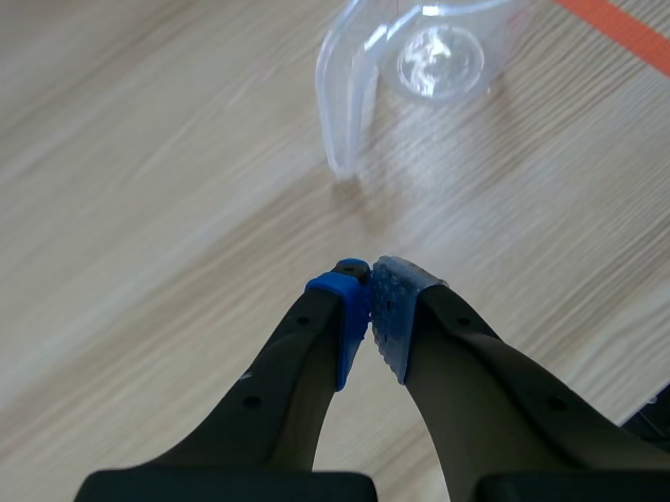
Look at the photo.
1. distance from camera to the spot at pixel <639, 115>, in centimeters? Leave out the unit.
22.9
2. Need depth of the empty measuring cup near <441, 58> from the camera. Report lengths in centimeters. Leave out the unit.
25.8
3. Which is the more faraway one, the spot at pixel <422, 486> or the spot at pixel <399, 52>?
spot at pixel <399, 52>
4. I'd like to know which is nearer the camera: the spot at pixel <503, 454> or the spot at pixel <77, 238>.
spot at pixel <503, 454>
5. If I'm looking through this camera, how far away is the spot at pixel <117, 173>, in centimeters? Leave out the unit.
27.5
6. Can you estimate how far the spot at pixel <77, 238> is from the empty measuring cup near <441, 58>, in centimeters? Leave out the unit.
25.5
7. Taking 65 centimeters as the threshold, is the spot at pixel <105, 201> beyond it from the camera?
no
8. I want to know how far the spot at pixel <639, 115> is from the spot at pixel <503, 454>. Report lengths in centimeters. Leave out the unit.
23.8
